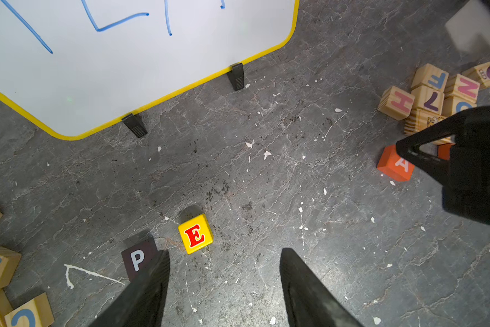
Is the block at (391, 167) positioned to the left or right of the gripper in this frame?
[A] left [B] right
B
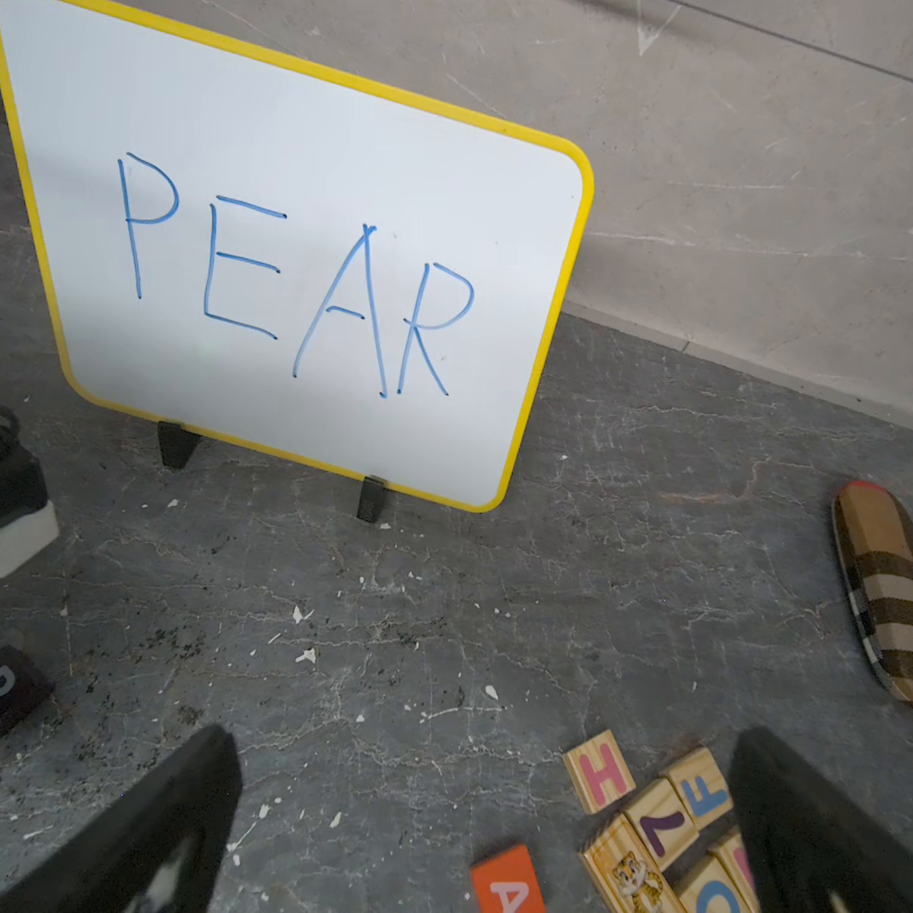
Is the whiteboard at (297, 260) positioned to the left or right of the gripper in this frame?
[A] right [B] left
B
